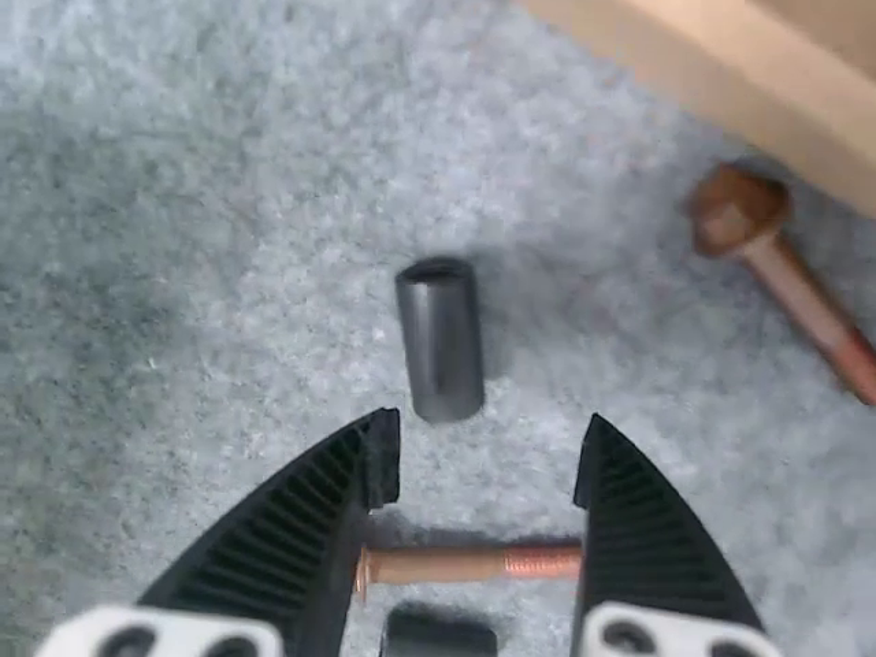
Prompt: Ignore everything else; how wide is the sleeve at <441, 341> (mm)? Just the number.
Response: 17

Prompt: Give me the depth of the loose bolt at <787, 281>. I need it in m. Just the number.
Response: 0.134

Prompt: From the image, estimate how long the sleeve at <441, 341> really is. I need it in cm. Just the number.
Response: 3.8

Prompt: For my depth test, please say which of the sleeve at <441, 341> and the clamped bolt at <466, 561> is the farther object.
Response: clamped bolt

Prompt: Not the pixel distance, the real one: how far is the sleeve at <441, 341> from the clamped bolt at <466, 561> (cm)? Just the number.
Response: 7.2

